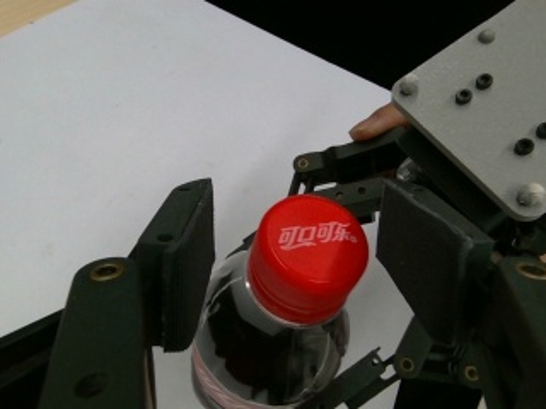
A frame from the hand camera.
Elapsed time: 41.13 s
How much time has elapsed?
41.13 s
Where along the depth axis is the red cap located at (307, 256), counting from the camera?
10.0 cm.
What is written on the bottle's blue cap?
The cap is red, not blue, and it has white Chinese characters on it.
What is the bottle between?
The two dark gripper jaws.
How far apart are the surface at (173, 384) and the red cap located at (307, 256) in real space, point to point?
19.7 cm.
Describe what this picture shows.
A dark robotic gripper is positioned around a plastic bottle of dark liquid with a red cap, with a white surface behind it and a metal plate at the upper right.
